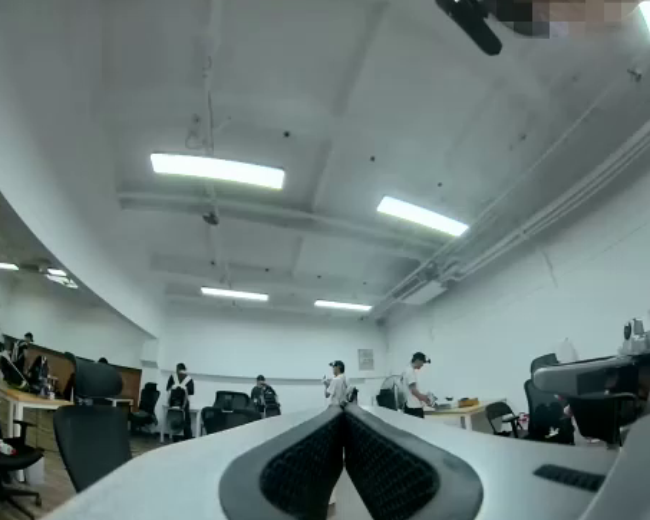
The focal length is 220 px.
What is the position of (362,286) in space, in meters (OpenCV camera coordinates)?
(0.838, 0.586, 4.792)

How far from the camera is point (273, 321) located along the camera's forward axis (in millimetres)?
5056

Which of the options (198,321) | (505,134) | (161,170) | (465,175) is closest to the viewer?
(161,170)

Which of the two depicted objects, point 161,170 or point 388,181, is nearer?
point 161,170

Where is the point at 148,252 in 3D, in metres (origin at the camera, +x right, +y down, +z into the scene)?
(-3.368, -0.264, 3.597)

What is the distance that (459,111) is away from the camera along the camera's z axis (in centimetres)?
199.9

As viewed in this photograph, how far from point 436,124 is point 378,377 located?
5389 millimetres

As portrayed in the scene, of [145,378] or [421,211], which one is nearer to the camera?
[421,211]

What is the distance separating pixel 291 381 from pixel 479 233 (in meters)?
4.869

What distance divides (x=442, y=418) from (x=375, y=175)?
4.318 m

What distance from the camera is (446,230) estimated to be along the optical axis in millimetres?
2387

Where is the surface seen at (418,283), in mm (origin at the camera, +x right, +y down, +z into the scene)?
(1712, 404, 3771)

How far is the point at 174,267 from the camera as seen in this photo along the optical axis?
381.1cm

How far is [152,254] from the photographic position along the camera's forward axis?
3730mm

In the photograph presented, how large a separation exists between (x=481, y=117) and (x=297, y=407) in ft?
19.620

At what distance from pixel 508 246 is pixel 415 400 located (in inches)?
101.10

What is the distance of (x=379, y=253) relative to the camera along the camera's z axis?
12.994 ft

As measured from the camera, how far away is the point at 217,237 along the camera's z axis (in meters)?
3.142

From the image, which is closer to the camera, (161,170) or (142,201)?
(161,170)

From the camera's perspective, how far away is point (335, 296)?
4578mm

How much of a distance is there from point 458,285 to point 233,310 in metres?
4.981

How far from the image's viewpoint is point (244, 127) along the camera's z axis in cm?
222.7

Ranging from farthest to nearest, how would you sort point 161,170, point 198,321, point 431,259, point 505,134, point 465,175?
point 198,321 > point 431,259 > point 465,175 > point 505,134 > point 161,170
